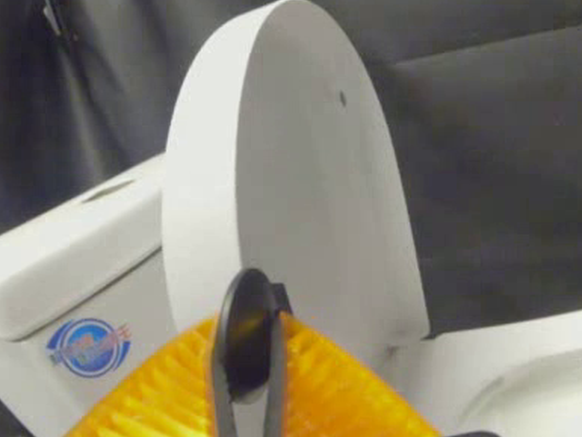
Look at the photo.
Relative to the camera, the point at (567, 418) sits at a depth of 39.6 cm.
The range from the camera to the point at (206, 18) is 69.5 cm.
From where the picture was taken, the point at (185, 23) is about 69.9 cm away.
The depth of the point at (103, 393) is 25.4 cm.
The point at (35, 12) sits 60.2 cm from the camera.
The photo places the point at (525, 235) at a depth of 68.3 cm.
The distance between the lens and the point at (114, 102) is 69.4 cm.
